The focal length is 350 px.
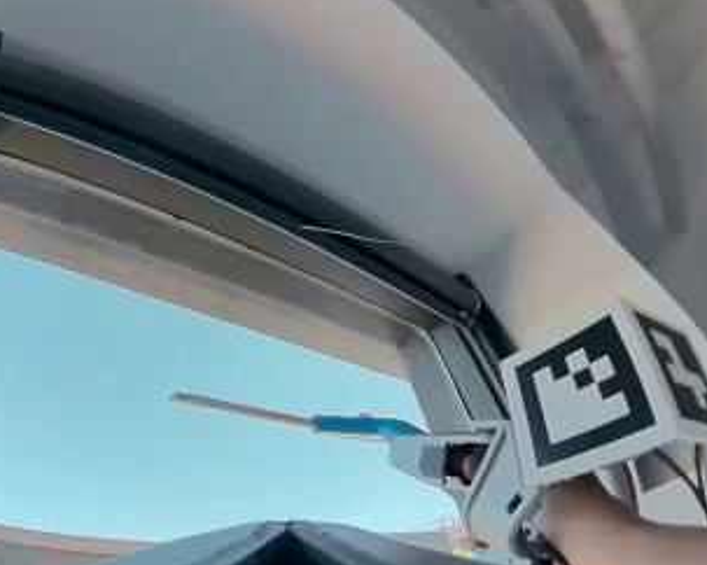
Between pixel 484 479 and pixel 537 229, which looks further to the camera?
pixel 537 229

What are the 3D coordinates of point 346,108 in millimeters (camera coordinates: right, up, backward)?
(-4, 238, -477)

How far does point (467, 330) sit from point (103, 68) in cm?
68.7

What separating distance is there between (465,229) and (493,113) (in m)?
0.214

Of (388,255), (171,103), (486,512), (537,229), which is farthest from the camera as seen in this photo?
(537,229)

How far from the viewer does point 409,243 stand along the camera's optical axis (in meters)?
0.664

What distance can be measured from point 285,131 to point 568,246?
519mm

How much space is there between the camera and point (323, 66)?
0.433 m

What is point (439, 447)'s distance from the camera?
194 millimetres

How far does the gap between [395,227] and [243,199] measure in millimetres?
314

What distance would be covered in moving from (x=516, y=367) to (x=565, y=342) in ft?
0.083

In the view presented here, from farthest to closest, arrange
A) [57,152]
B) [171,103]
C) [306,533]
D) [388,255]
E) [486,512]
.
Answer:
[388,255]
[171,103]
[57,152]
[486,512]
[306,533]

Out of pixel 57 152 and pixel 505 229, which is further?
pixel 505 229

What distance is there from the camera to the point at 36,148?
29.9 cm

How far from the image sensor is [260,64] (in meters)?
0.409

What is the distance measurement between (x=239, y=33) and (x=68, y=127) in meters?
0.226

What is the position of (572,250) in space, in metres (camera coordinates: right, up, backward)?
(0.396, 0.067, -0.616)

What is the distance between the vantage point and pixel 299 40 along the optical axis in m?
0.405

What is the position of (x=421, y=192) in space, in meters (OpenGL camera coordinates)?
(0.112, 0.149, -0.596)

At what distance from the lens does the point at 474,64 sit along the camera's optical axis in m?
0.482

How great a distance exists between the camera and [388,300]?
61.3 centimetres

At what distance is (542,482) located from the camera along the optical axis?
123 millimetres

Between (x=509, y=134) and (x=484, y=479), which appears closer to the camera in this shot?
(x=484, y=479)
